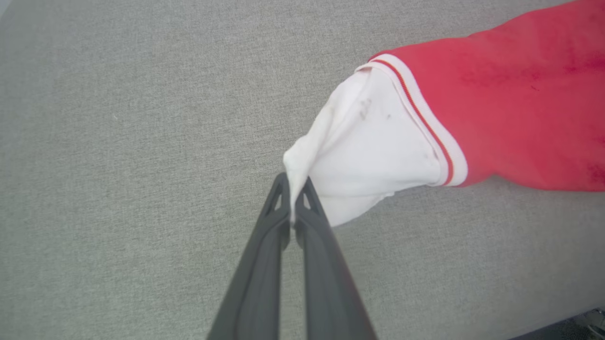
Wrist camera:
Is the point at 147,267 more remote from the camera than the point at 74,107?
no

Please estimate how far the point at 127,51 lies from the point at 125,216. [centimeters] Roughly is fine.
16 cm

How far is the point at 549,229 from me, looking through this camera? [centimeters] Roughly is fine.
18 cm

